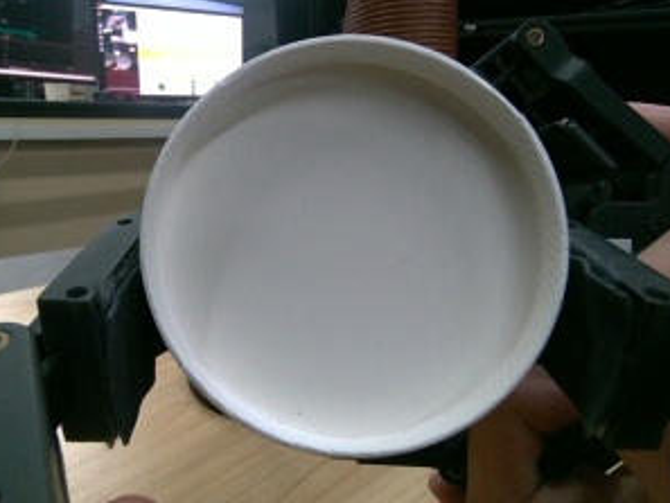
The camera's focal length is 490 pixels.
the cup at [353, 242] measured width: 2.7 in
